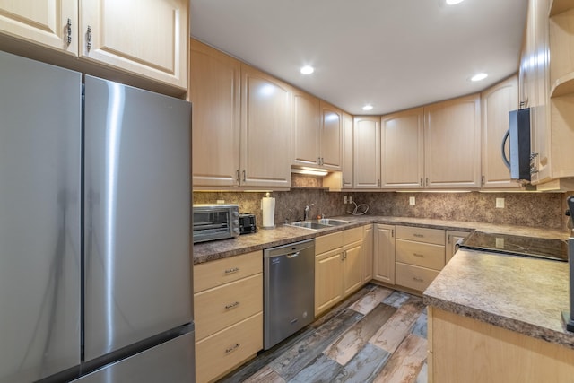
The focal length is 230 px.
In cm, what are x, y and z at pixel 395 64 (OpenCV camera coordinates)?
(91, -106, 196)

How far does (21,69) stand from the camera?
2.65ft

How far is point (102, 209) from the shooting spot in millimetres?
949

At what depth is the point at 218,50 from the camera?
178cm

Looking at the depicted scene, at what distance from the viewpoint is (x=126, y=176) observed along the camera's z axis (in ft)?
3.30

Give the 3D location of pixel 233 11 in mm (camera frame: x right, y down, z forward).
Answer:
(-320, -1081, 1406)

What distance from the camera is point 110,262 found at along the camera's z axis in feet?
3.16

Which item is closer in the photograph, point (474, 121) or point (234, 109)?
point (234, 109)

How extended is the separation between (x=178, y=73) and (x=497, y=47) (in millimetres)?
2212

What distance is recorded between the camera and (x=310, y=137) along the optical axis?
8.50 ft

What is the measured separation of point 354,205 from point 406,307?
164cm

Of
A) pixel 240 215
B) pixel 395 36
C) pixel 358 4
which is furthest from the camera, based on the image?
pixel 240 215

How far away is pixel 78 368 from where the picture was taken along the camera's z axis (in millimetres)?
916

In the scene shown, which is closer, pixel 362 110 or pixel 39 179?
pixel 39 179

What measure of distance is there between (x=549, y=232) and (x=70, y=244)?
343 centimetres

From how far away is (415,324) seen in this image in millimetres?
2215

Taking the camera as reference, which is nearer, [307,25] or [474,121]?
[307,25]

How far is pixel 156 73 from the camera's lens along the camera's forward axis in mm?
1202

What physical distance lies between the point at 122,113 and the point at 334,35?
1.39 meters

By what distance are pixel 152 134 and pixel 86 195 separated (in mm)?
362

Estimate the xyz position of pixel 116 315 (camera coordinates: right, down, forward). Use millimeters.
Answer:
(-713, 516, 979)

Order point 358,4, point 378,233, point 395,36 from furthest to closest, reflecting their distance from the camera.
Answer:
point 378,233, point 395,36, point 358,4

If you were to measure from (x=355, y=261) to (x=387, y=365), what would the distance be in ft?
3.80
